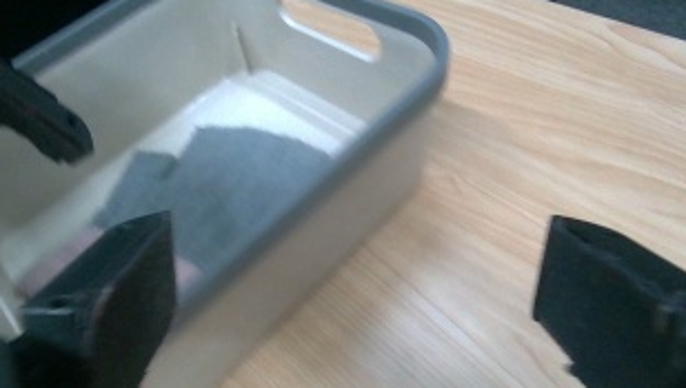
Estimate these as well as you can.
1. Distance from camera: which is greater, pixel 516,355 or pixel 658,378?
pixel 516,355
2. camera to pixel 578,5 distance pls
about 135.6 cm
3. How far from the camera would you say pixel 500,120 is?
about 31.4 cm
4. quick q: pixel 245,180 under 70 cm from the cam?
yes
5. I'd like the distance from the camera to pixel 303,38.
about 30.9 cm
